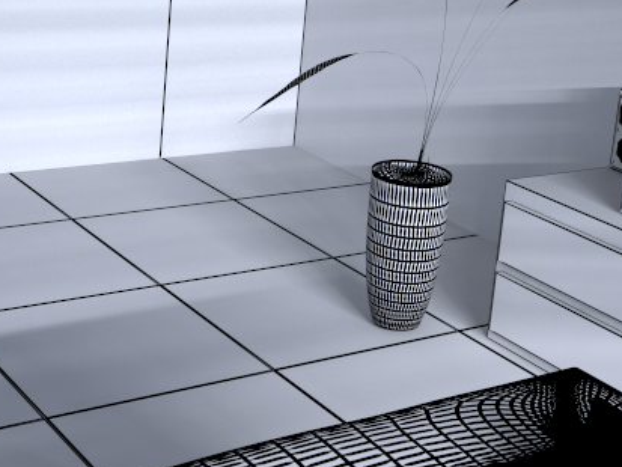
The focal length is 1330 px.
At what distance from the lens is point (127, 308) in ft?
12.0

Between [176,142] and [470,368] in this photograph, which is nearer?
[470,368]

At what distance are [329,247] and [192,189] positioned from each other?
27.0 inches

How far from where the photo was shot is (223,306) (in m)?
3.73

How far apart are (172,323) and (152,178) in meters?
1.28

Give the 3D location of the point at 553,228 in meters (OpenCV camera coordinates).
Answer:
(0.61, -0.01, 3.37)

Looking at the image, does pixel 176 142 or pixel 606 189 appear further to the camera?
pixel 176 142

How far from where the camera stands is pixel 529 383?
2.11m

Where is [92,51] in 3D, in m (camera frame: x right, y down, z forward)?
(-0.78, -0.65, 4.72)

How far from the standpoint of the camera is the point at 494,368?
3.49 m

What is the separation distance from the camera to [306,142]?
528 cm

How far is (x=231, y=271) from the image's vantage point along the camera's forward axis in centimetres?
398

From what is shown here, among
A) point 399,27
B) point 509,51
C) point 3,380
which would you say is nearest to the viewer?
point 3,380

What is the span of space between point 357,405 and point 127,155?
6.61 feet

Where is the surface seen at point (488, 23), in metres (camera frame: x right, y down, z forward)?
(0.58, -0.69, 4.31)

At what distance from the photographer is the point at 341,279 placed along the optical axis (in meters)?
4.00

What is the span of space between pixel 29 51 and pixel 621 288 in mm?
2330

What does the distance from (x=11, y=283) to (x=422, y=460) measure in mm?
2157

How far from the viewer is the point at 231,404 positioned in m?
3.18

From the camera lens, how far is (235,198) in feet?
15.2

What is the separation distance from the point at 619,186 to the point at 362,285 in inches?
32.8

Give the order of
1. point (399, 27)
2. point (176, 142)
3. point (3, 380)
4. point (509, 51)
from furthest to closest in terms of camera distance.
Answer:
point (176, 142) → point (399, 27) → point (509, 51) → point (3, 380)
